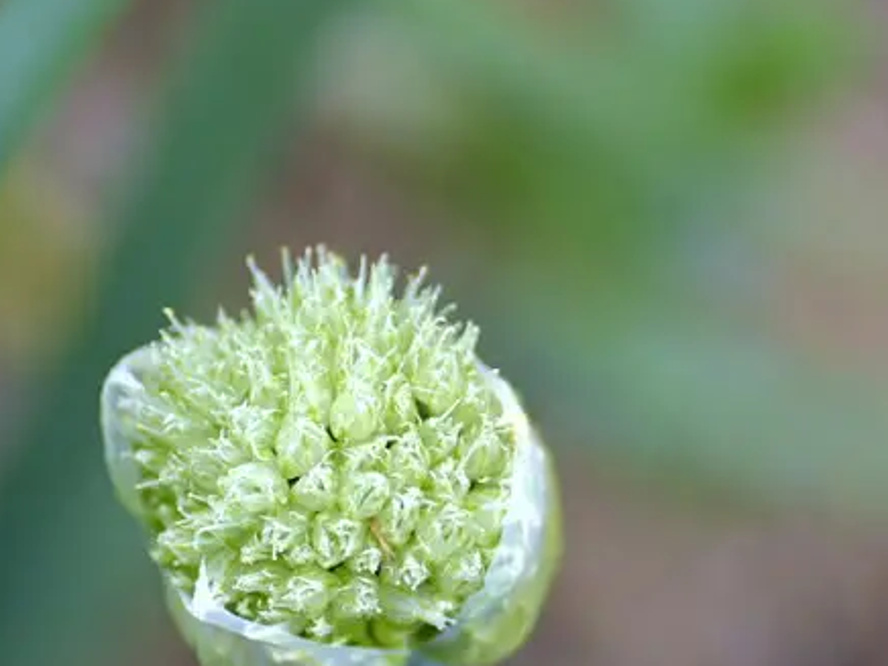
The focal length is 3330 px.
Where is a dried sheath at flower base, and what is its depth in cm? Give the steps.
Location: (333, 485)
Edges: (149, 345), (526, 632)
Span in pixels = √((526 - 149)² + (632 - 345)²) = 474 px
Actual span ≈ 2.9 cm
Depth = focal length × actual span / span in pixels = 3330 × 2.9 / 474 = 20.4 cm
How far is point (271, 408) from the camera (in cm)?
20.5
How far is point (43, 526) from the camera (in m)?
0.287
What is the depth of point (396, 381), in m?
0.208
